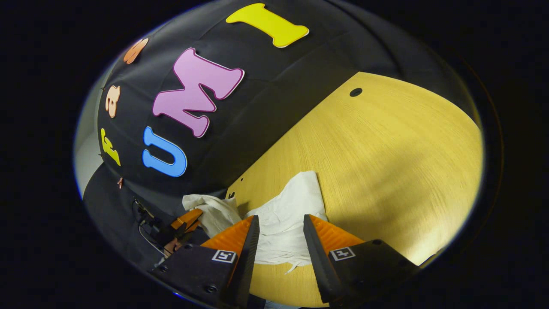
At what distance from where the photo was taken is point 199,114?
0.487m

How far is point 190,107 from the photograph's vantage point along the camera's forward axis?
450mm

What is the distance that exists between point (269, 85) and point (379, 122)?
16.19 inches

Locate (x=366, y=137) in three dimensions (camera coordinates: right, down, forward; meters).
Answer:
(0.217, -0.054, 0.273)

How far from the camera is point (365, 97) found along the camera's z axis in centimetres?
33.1

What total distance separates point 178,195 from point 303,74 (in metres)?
1.168

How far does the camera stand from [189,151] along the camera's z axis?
23.81 inches

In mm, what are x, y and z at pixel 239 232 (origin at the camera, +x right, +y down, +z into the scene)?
(-33, 78, 106)

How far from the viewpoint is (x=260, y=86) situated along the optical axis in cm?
46.0

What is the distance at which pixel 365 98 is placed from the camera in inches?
13.00

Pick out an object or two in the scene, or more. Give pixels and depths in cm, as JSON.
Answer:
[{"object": "trousers", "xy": [295, 198], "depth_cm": 30.9}, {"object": "table", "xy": [385, 150], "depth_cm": 21.3}]

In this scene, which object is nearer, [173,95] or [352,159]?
[352,159]

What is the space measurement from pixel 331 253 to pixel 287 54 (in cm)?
59.9

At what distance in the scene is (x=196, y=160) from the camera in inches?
25.82

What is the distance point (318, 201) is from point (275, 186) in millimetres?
237

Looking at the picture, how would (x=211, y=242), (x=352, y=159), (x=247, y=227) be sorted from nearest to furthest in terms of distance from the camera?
(x=211, y=242), (x=247, y=227), (x=352, y=159)

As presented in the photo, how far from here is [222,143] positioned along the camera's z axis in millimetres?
622

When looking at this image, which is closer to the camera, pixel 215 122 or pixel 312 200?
pixel 312 200
